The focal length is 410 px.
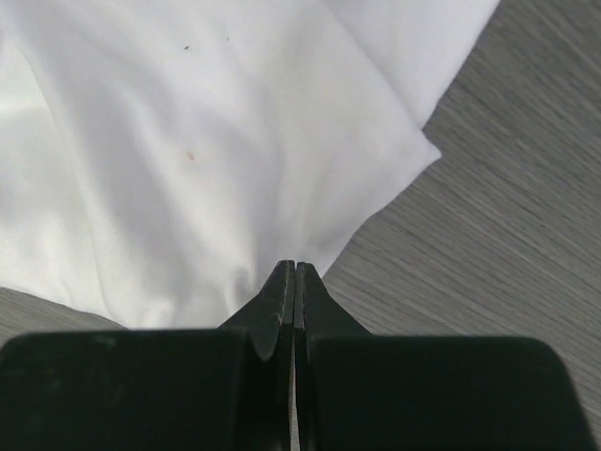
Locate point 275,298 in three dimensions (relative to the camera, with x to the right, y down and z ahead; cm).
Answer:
(-0.6, 1.9, 10.6)

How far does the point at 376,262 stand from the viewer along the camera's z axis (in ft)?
0.583

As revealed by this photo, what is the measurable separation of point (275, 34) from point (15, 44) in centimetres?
8.1

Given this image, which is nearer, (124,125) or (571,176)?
(124,125)

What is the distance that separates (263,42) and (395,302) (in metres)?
0.122

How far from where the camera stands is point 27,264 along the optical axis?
149 mm

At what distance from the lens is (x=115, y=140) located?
0.138m

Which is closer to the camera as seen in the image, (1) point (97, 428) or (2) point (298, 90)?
(1) point (97, 428)

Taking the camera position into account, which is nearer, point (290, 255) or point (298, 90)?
point (298, 90)

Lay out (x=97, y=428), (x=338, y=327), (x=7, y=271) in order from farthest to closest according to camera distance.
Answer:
1. (x=7, y=271)
2. (x=338, y=327)
3. (x=97, y=428)

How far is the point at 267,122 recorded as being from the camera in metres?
0.144

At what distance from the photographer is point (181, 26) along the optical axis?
0.426 ft

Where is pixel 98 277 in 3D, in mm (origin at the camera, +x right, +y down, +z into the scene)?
(-77, 20, 156)

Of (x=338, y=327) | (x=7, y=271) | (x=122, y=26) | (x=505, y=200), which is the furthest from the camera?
(x=505, y=200)

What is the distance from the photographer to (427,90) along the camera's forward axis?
0.148 m

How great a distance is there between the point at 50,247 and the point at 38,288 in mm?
19

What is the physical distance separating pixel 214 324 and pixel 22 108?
103mm

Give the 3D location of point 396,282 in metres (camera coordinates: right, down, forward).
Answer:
(0.043, 0.025, 0.182)

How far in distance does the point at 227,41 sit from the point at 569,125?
134 millimetres

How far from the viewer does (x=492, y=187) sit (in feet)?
0.549

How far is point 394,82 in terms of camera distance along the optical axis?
0.145m

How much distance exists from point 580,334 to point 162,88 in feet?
0.714

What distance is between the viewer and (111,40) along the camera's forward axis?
0.130m
